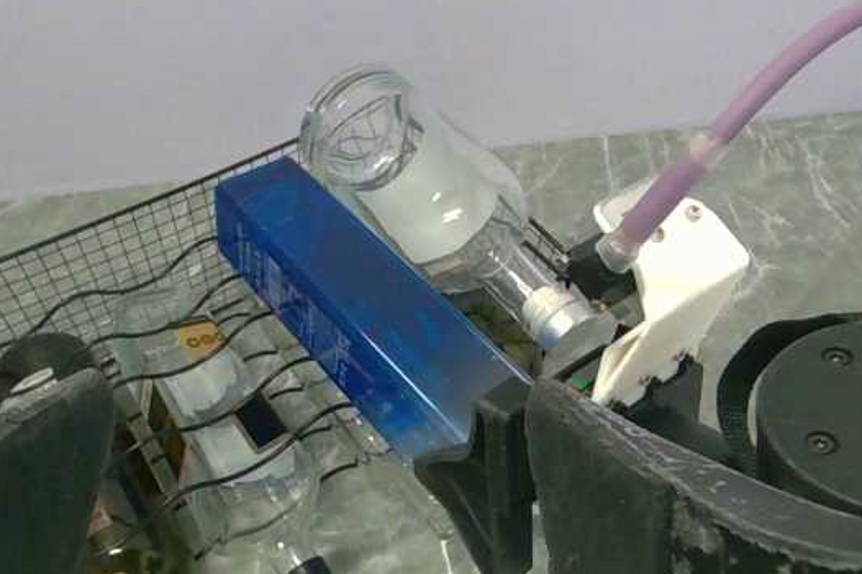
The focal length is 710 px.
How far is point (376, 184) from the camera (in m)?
0.49
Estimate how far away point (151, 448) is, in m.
0.45
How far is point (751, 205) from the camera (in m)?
0.69
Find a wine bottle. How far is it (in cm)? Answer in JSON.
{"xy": [254, 509], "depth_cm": 42.9}
